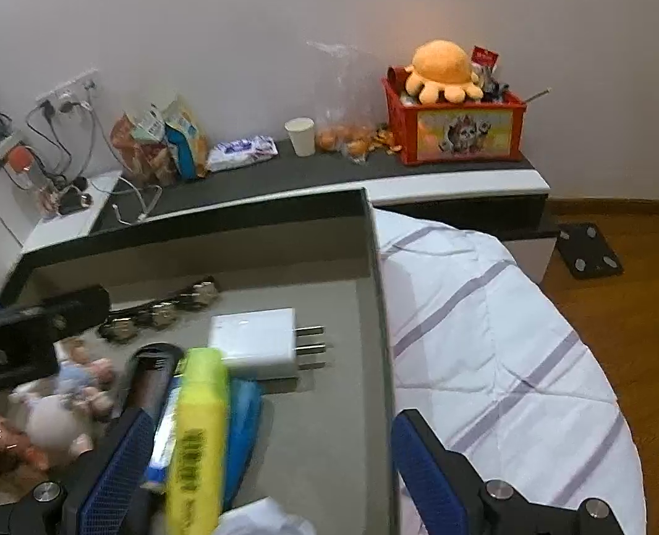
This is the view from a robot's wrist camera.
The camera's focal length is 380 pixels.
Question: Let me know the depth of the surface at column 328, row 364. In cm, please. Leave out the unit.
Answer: 20.8

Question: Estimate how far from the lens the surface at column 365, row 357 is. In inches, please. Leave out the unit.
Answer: 8.2

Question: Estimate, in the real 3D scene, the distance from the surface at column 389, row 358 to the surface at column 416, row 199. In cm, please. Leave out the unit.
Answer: 72.9

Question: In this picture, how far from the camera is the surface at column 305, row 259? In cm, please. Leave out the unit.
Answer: 24.9

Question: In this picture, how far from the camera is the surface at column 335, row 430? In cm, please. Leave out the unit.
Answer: 18.0

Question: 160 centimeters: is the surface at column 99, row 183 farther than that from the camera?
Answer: No.

